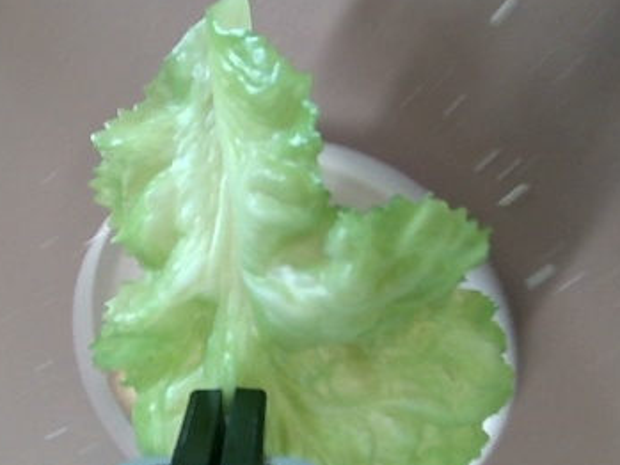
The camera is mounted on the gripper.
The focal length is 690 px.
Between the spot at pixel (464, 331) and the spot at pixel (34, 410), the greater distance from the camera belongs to the spot at pixel (34, 410).
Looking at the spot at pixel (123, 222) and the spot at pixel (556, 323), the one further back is the spot at pixel (556, 323).
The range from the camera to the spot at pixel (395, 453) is 17 centimeters.
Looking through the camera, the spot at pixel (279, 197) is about 16 centimeters away.
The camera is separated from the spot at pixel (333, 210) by 17 centimeters.
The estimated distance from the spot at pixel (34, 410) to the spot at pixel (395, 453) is 29 centimeters.
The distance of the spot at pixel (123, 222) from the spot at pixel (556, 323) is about 21 centimeters.
